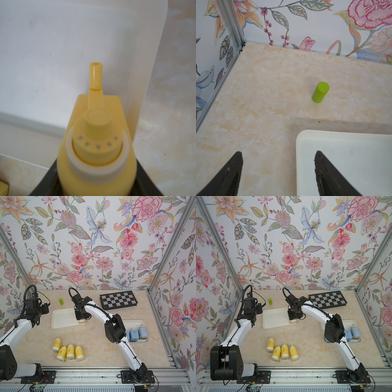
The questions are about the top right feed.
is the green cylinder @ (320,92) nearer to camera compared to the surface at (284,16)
Yes.
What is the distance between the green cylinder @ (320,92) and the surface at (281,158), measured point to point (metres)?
My estimate is 0.170 metres.
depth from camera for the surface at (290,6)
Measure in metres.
Depth: 0.329 metres.
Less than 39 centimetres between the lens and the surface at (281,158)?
Yes.
